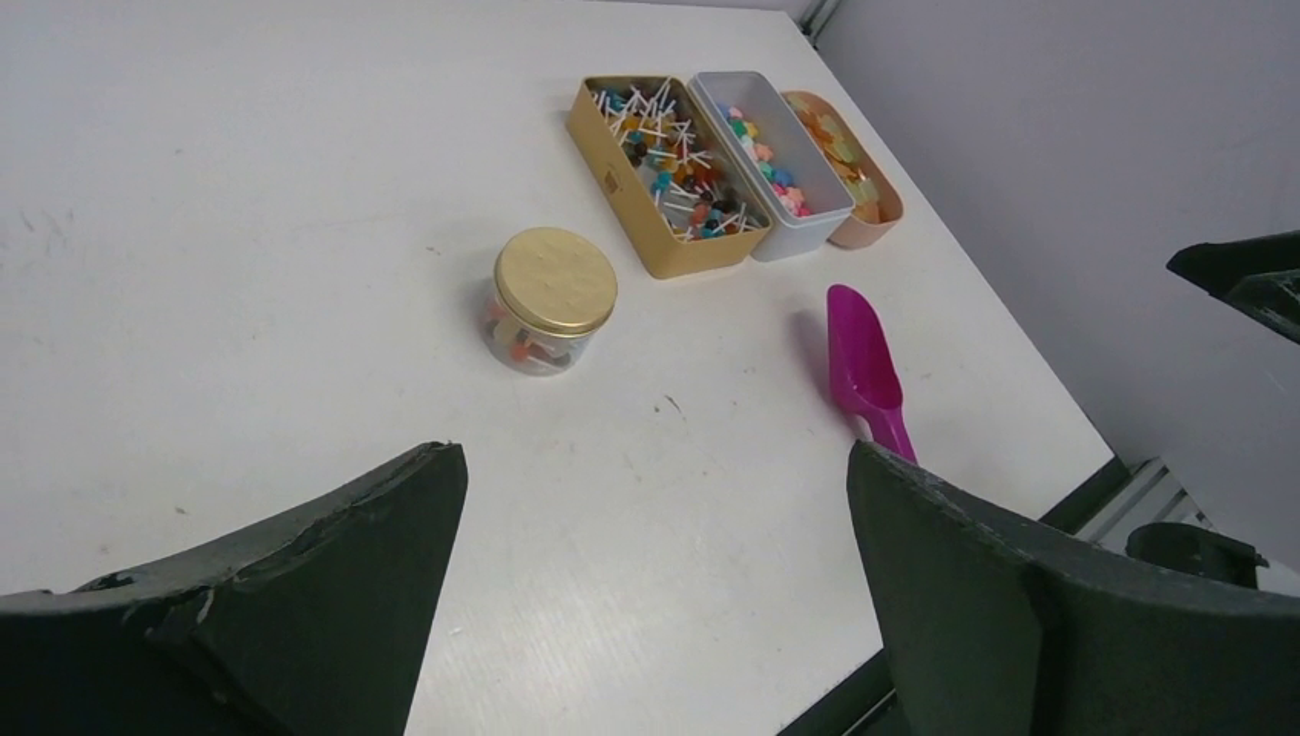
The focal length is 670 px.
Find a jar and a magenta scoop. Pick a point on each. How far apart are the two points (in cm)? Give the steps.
Jar: pixel (552, 295), depth ≈ 43.9 cm
Magenta scoop: pixel (863, 379), depth ≈ 58.4 cm
Gap across the image ≈ 25.6 cm
Depth gap = 58.4 - 43.9 = 14.5 cm
Distance = √(gap across the image² + depth gap²) = √(25.6² + 14.5²) = 29.4 cm
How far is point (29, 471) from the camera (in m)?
0.338
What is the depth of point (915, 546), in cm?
10.7
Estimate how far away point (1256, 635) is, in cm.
4.6
